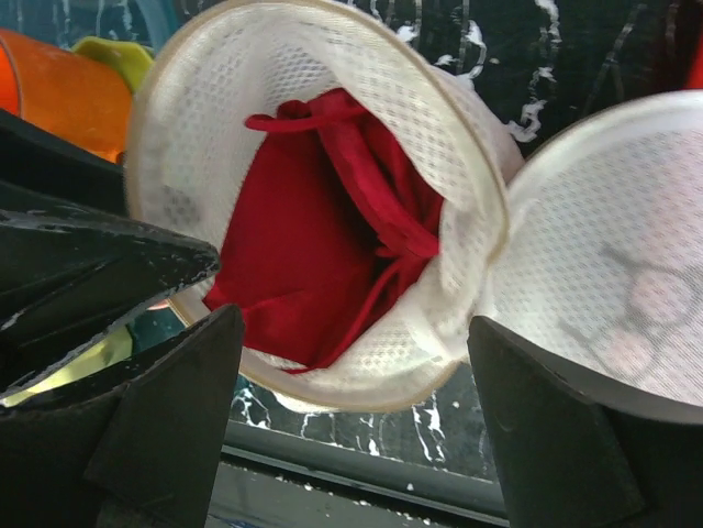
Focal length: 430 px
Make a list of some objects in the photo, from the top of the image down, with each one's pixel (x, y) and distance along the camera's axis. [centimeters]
- yellow-green plastic object: [132, 61]; 31.1 cm
- orange plastic cup: [84, 102]; 28.2 cm
- white mesh basket: [191, 152]; 16.6 cm
- red fabric pouch: [332, 221]; 19.7 cm

